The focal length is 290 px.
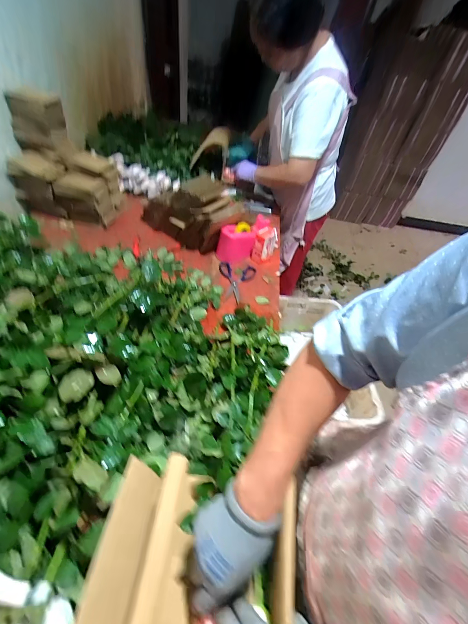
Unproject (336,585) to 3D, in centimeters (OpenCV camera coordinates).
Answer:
(10.1, 26.9, 29.0)

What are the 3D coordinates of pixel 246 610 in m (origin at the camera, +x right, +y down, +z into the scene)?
(0.014, 0.340, 0.336)

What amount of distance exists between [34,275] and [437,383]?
2.172ft

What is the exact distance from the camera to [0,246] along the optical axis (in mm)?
644

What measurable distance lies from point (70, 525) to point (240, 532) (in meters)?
0.241

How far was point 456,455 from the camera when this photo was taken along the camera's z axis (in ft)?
0.637

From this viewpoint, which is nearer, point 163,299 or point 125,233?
point 163,299

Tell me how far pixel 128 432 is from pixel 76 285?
0.343 metres

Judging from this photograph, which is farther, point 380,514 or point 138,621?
point 138,621

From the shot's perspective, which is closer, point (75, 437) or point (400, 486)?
point (400, 486)

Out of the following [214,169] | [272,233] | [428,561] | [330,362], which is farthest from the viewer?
[214,169]

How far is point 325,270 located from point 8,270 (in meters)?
2.232

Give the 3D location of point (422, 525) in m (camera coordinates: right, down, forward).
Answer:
(0.130, 0.146, 0.203)

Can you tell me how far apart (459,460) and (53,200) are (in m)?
1.189

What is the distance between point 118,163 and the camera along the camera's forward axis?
3.865 ft

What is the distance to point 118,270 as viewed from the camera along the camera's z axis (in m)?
0.919

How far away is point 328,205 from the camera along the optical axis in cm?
134.3

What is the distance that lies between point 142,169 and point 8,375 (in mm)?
977

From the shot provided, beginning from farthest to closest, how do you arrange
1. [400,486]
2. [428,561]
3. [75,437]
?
[75,437]
[400,486]
[428,561]

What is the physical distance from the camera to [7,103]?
0.881m

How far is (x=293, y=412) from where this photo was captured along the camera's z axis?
1.210 ft

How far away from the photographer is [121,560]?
15.10 inches

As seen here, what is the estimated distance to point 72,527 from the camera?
39.6 centimetres
